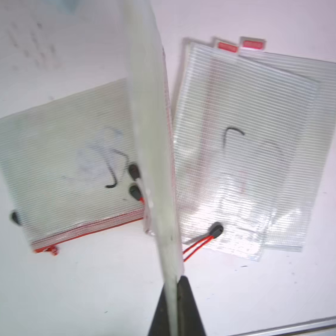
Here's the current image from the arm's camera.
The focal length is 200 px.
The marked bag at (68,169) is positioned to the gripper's left.
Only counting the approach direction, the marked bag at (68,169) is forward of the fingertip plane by 19.0 centimeters.
